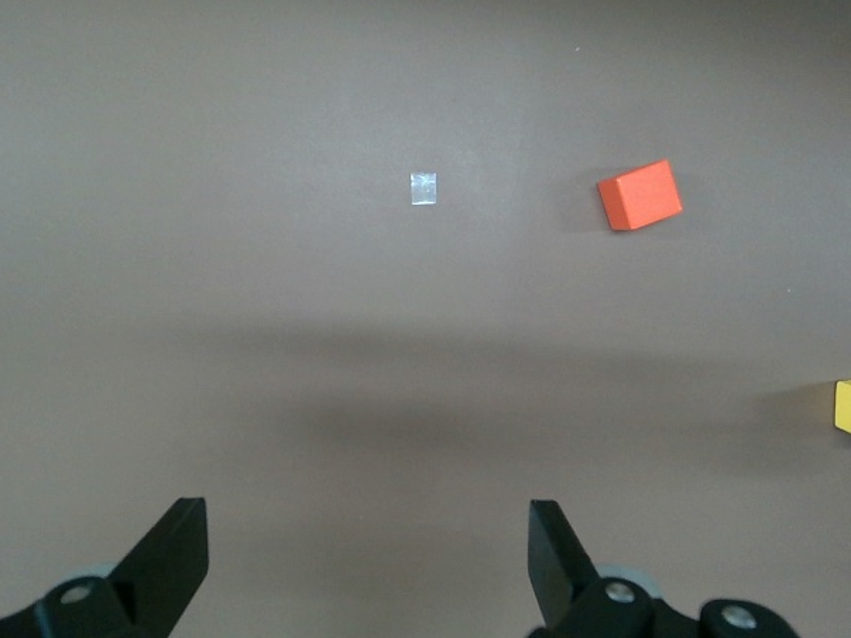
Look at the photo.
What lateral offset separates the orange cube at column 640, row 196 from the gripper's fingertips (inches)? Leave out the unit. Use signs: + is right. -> 8.6
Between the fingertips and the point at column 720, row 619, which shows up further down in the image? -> the point at column 720, row 619
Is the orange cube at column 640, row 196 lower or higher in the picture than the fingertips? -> higher
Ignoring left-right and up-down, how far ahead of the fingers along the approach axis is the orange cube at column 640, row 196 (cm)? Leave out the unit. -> 33.0
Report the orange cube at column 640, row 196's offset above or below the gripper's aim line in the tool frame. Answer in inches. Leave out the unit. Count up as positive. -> 5.1
